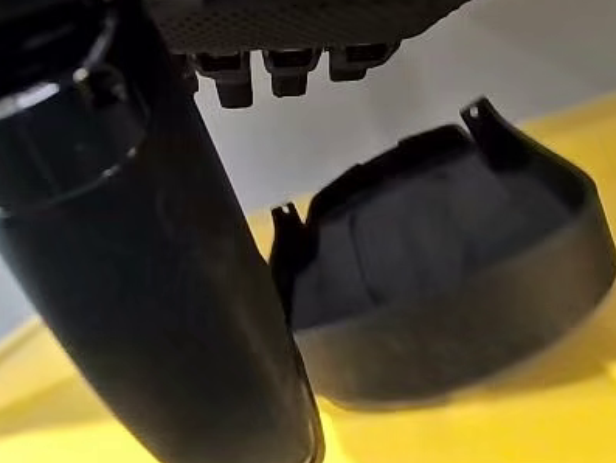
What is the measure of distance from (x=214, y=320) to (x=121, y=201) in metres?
0.02

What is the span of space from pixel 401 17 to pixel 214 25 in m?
0.03

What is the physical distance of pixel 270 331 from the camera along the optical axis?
67 mm

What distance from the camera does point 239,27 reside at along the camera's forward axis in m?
0.07

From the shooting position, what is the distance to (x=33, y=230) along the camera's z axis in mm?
49

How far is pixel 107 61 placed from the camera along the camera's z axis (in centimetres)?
4.7

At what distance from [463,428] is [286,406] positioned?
0.413 ft

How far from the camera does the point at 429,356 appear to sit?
0.17 metres

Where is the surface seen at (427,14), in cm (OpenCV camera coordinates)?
(1.6, -3.0, 6.7)

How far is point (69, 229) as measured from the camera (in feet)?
0.16

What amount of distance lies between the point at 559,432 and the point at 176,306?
154mm

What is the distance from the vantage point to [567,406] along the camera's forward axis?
0.562 ft

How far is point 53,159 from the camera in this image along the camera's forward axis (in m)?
0.05

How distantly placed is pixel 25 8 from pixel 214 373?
0.05m

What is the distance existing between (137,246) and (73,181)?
0.01m

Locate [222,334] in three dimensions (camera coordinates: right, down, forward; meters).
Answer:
(-0.011, 0.013, 0.061)

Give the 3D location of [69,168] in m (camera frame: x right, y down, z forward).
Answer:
(-0.025, -0.007, 0.047)

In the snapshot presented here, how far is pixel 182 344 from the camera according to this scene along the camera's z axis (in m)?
0.06
